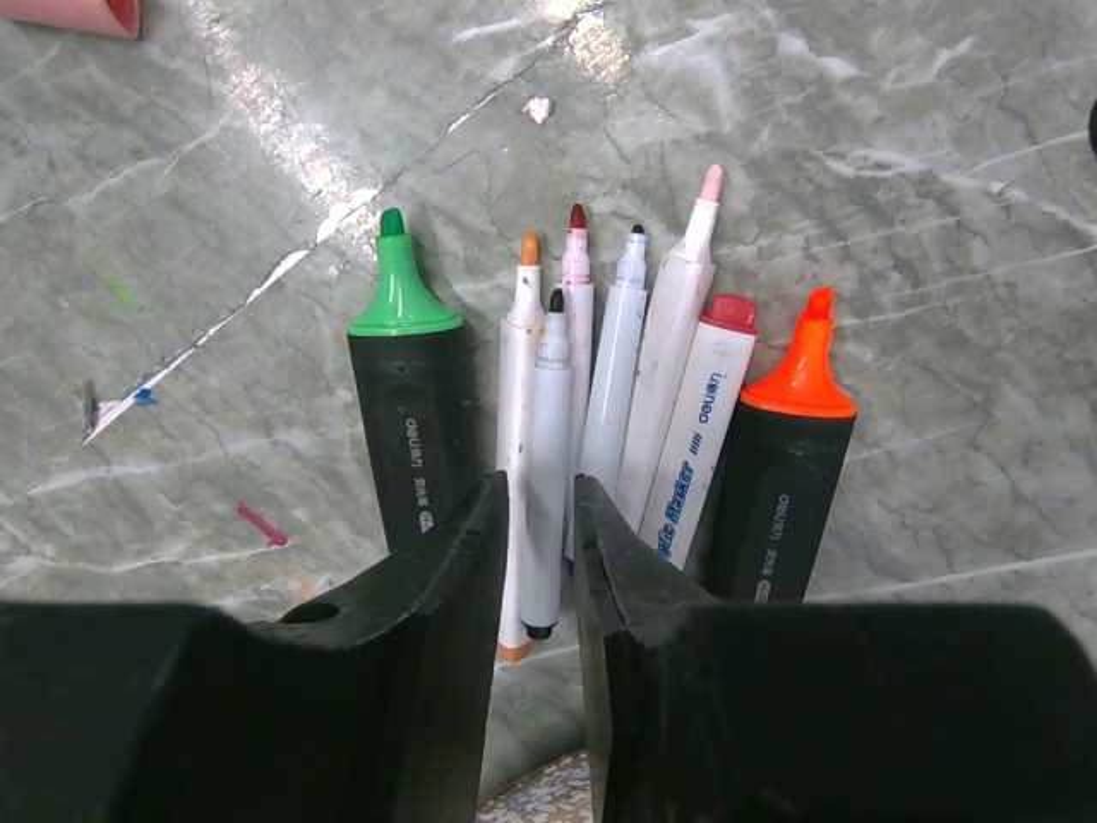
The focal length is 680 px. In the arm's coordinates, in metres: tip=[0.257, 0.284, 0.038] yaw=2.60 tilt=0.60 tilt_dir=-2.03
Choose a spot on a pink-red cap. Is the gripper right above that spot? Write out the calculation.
Pink-red cap: pixel (732, 312)
Where the gripper would land: (543, 467)
Error right in the picture ~ 0.043 m
Error up in the picture ~ 0.037 m
Picture right, in the arm's axes = (cos(yaw), sin(yaw)) = (cos(2.60), sin(2.60)) = (-0.857, 0.516)
Picture up, in the arm's axes = (-sin(yaw), cos(yaw)) = (-0.516, -0.857)
Move = error right * picture right + error up * picture up = 0.043 * (-0.857, 0.516) + 0.037 * (-0.516, -0.857) = (-0.056, -0.010) m
New position = tip + move = (0.257, 0.284) + (-0.056, -0.010) = (0.201, 0.274) m
Distance to move = sqrt((-0.056)**2 + (-0.010)**2) = 0.057 m
Lined up (within 0.02 m)? 0.057 >= 0.02, so no
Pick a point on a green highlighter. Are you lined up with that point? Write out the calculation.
Green highlighter: pixel (408, 342)
Where the gripper would land: (543, 467)
Error right in the picture ~ -0.029 m
Error up in the picture ~ 0.031 m
Picture right, in the arm's axes = (cos(yaw), sin(yaw)) = (cos(2.60), sin(2.60)) = (-0.857, 0.516)
Picture up, in the arm's axes = (-sin(yaw), cos(yaw)) = (-0.516, -0.857)
Move = error right * picture right + error up * picture up = -0.029 * (-0.857, 0.516) + 0.031 * (-0.516, -0.857) = (0.009, -0.042) m
New position = tip + move = (0.257, 0.284) + (0.009, -0.042) = (0.266, 0.242) m
Distance to move = sqrt(0.009**2 + (-0.042)**2) = 0.043 m
Lined up (within 0.02 m)? 0.043 >= 0.02, so no
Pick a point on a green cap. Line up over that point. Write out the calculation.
Green cap: pixel (401, 309)
Where the gripper would land: (543, 467)
Error right in the picture ~ -0.031 m
Error up in the picture ~ 0.038 m
Picture right, in the arm's axes = (cos(yaw), sin(yaw)) = (cos(2.60), sin(2.60)) = (-0.857, 0.516)
Picture up, in the arm's axes = (-sin(yaw), cos(yaw)) = (-0.516, -0.857)
Move = error right * picture right + error up * picture up = -0.031 * (-0.857, 0.516) + 0.038 * (-0.516, -0.857) = (0.007, -0.049) m
New position = tip + move = (0.257, 0.284) + (0.007, -0.049) = (0.264, 0.235) m
Distance to move = sqrt(0.007**2 + (-0.049)**2) = 0.049 m
Lined up to begin with (within 0.02 m)? 0.049 >= 0.02, so no
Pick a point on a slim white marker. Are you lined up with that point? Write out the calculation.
Slim white marker: pixel (688, 270)
Where the gripper would land: (543, 467)
Error right in the picture ~ 0.032 m
Error up in the picture ~ 0.047 m
Picture right, in the arm's axes = (cos(yaw), sin(yaw)) = (cos(2.60), sin(2.60)) = (-0.857, 0.516)
Picture up, in the arm's axes = (-sin(yaw), cos(yaw)) = (-0.516, -0.857)
Move = error right * picture right + error up * picture up = 0.032 * (-0.857, 0.516) + 0.047 * (-0.516, -0.857) = (-0.052, -0.024) m
New position = tip + move = (0.257, 0.284) + (-0.052, -0.024) = (0.205, 0.260) m
Distance to move = sqrt((-0.052)**2 + (-0.024)**2) = 0.057 m
Lined up (within 0.02 m)? 0.057 >= 0.02, so no
